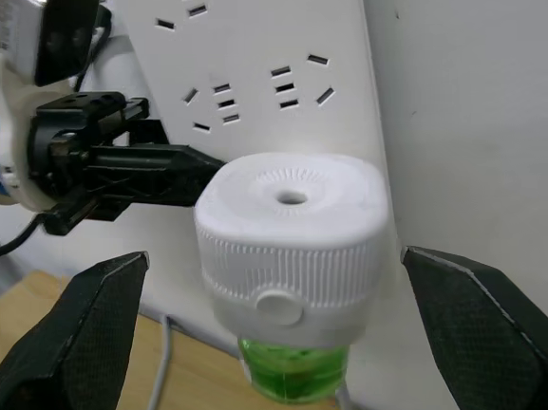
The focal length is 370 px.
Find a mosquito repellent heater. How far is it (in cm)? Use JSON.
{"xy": [291, 244], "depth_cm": 9.0}
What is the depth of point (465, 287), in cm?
7.5
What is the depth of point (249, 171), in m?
0.13
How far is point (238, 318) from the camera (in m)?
0.11
